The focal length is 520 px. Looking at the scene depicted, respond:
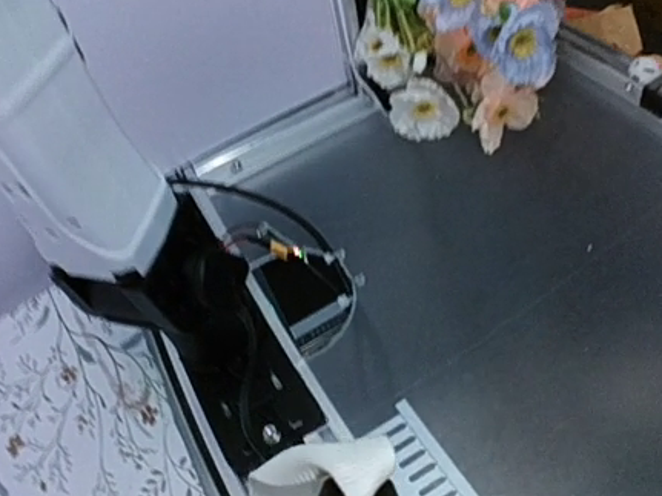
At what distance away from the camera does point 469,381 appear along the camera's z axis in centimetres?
32.3

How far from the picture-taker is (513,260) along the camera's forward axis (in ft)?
1.228

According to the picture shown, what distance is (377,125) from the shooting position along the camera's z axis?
19.92 inches

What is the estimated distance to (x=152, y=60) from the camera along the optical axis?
439 millimetres

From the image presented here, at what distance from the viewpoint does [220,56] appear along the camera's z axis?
468 millimetres

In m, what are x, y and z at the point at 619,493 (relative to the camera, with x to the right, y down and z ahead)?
(0.168, 0.146, 0.253)

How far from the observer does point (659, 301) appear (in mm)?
325

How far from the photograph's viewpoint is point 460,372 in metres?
0.328

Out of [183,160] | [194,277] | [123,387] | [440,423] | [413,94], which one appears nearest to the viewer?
[194,277]

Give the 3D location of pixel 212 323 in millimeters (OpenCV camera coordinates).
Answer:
(-64, 41, 278)

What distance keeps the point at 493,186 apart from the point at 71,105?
34.2cm

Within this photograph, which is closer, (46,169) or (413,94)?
(46,169)

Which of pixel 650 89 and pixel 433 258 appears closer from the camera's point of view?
pixel 433 258

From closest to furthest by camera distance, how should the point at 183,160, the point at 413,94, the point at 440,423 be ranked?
the point at 440,423, the point at 413,94, the point at 183,160

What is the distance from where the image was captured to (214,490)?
0.308 metres

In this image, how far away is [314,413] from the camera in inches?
12.82

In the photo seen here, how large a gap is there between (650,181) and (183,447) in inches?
16.94

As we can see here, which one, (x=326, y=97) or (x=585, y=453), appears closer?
(x=585, y=453)

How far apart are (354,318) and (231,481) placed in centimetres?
14.2

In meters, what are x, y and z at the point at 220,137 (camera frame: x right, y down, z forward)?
(-0.115, -0.114, 0.528)

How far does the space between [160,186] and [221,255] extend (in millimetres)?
53

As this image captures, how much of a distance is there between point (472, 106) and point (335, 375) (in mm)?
279

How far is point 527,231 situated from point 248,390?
241mm
